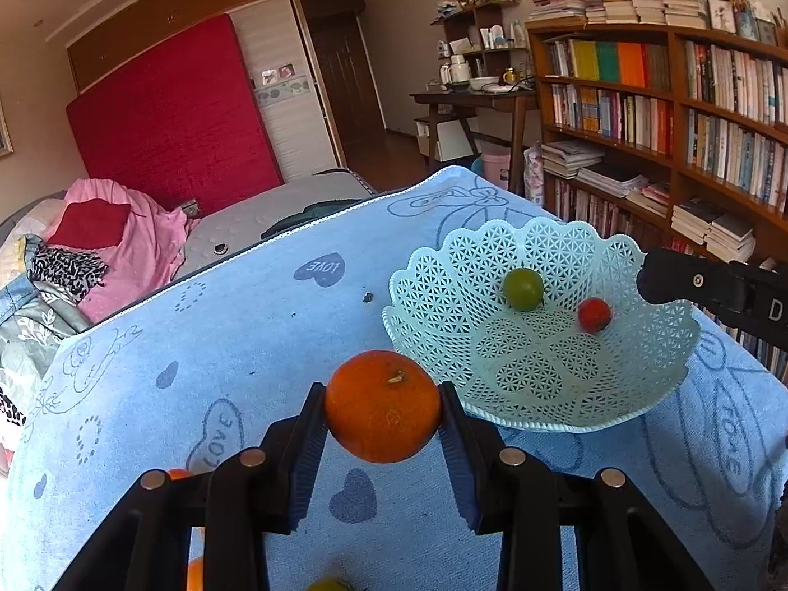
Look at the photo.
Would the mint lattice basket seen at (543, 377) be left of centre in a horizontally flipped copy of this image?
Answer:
yes
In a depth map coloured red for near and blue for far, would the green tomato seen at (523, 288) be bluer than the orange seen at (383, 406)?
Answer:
yes
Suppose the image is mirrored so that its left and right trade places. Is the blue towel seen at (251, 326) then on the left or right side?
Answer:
right
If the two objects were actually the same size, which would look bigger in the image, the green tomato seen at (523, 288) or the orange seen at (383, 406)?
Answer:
the orange
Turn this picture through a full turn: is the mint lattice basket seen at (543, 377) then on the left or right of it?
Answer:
right
